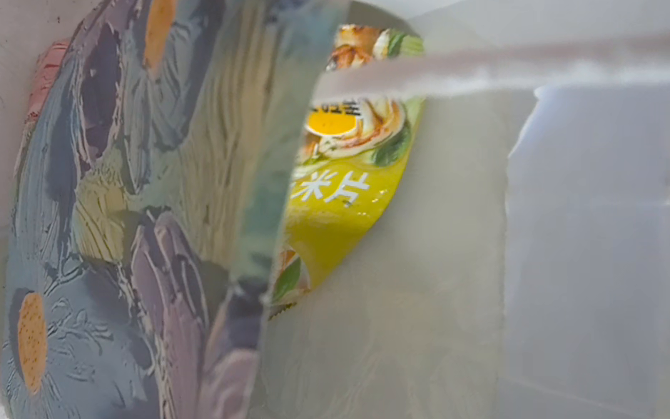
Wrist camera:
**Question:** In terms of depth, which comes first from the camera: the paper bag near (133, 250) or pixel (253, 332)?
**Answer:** Pixel (253, 332) sits closer.

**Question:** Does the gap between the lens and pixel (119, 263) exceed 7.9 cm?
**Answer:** yes

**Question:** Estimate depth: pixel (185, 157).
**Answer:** 8.1 cm, roughly.

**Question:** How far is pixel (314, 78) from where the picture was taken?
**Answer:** Close to 6.3 cm.

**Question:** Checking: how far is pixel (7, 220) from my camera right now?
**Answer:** I'd say 24.5 cm.

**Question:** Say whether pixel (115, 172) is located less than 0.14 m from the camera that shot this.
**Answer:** yes

